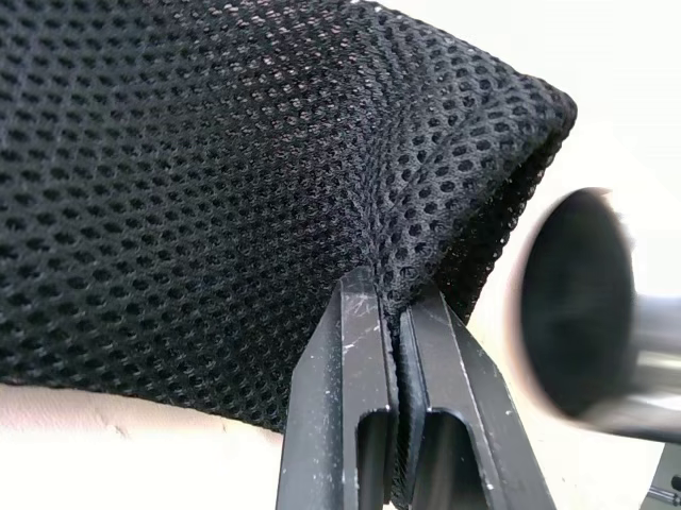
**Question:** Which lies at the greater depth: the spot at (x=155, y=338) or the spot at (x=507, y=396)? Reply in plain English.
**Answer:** Of the pair the spot at (x=155, y=338) and the spot at (x=507, y=396), the one farther out is the spot at (x=155, y=338).

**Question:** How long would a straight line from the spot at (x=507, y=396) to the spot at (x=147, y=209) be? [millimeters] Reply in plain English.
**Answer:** The straight-line distance between the spot at (x=507, y=396) and the spot at (x=147, y=209) is 74 mm.

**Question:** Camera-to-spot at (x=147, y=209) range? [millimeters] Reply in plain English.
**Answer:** The spot at (x=147, y=209) is at a depth of 85 mm.

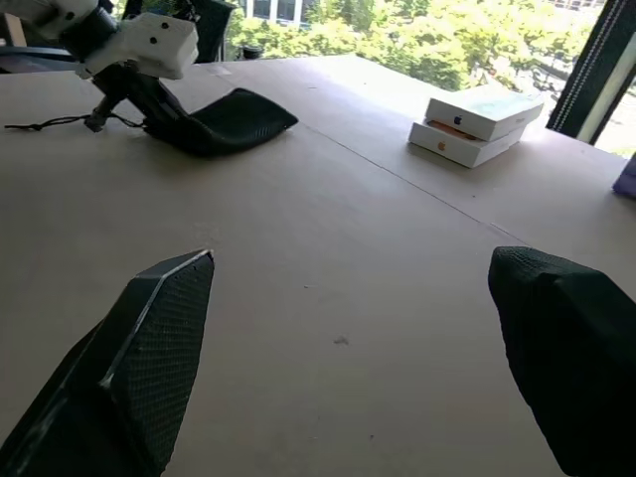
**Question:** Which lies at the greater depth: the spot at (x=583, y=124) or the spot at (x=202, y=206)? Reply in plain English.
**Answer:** Of the pair the spot at (x=583, y=124) and the spot at (x=202, y=206), the one farther out is the spot at (x=583, y=124).

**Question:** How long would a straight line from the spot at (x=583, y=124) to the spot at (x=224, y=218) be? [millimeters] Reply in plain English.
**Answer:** The straight-line distance between the spot at (x=583, y=124) and the spot at (x=224, y=218) is 853 mm.

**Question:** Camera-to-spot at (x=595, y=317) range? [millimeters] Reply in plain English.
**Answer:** The spot at (x=595, y=317) is at a depth of 62 mm.

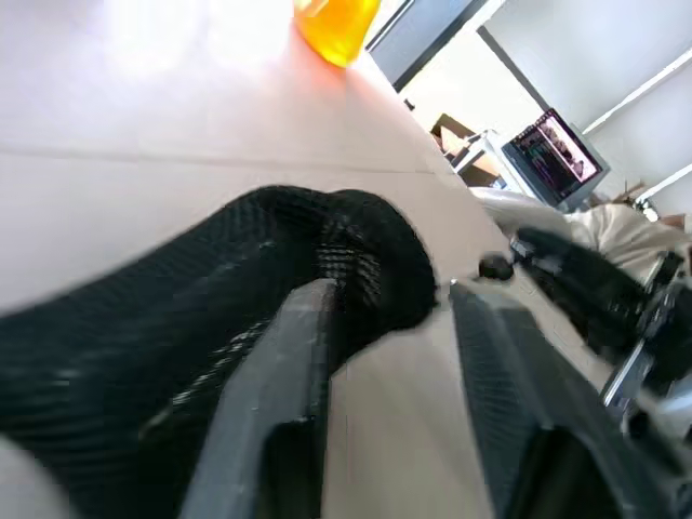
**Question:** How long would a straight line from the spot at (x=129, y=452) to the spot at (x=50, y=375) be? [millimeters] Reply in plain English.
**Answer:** The straight-line distance between the spot at (x=129, y=452) and the spot at (x=50, y=375) is 20 mm.

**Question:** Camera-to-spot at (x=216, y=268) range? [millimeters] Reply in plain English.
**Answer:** The spot at (x=216, y=268) is at a depth of 103 mm.

